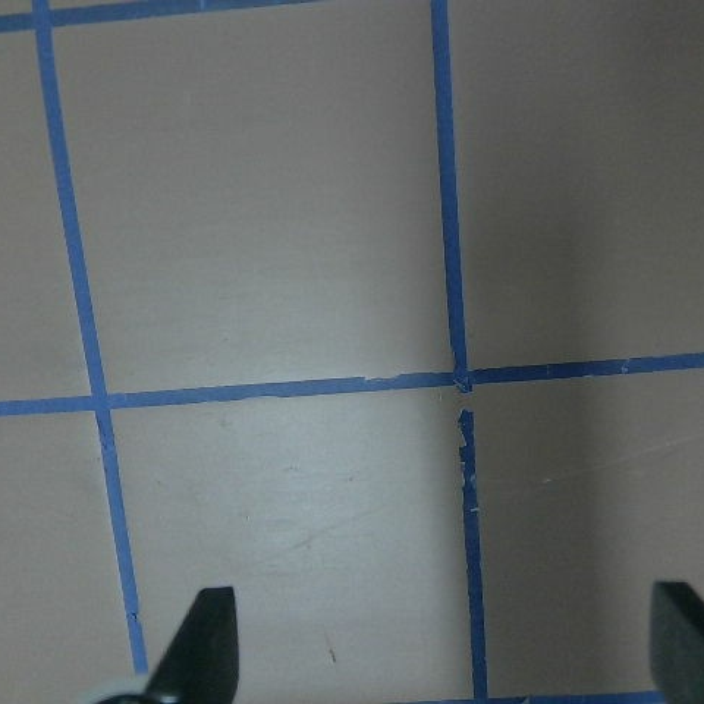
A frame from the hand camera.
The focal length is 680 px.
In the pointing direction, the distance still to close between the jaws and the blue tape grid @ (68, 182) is twenty-eight centimetres.
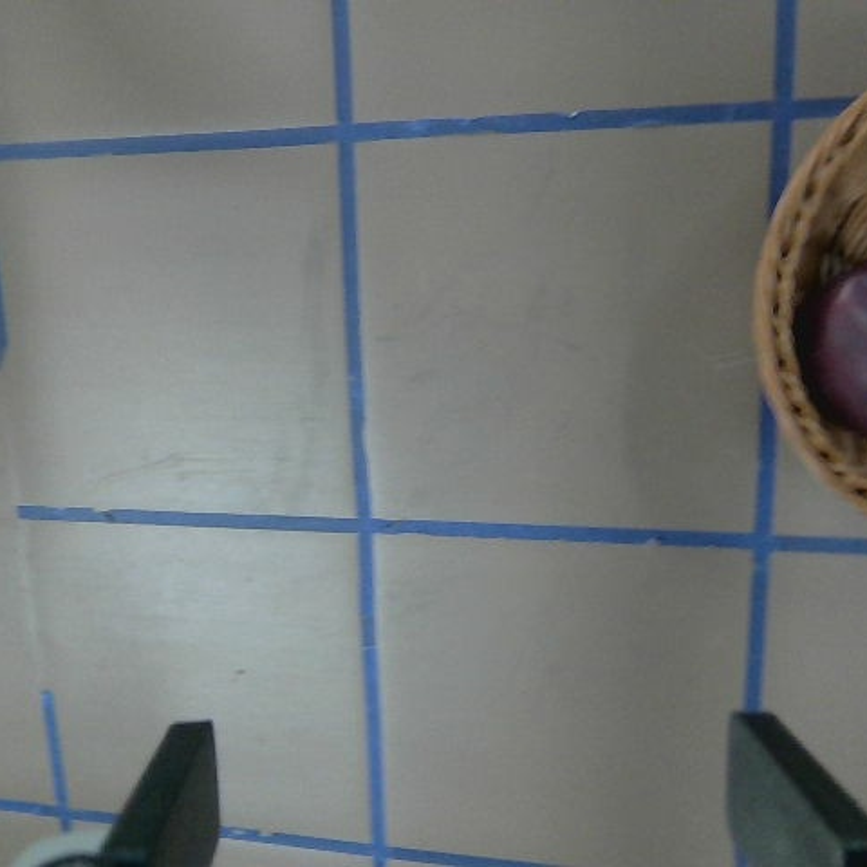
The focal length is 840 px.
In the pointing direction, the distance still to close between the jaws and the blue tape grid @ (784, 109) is thirty centimetres.
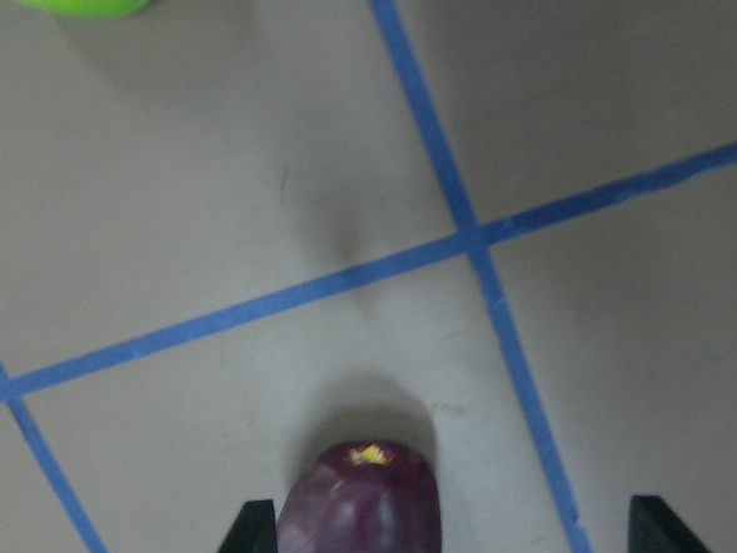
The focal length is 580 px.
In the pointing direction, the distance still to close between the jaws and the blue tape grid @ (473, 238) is ten centimetres.
